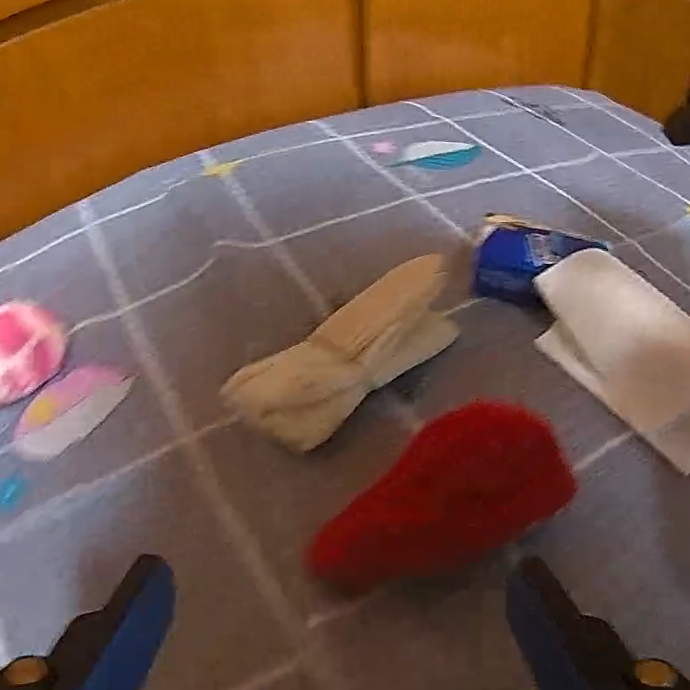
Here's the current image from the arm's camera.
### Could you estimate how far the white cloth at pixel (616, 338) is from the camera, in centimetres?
About 21.6 centimetres from the camera.

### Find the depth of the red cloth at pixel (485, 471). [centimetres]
16.1 centimetres from the camera.

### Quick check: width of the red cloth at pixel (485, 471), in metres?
Just about 0.041 metres.

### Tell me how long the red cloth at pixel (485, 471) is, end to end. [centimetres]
Somewhere around 9.2 centimetres.

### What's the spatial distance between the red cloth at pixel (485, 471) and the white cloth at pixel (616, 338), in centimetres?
Around 11.0 centimetres, point to point.

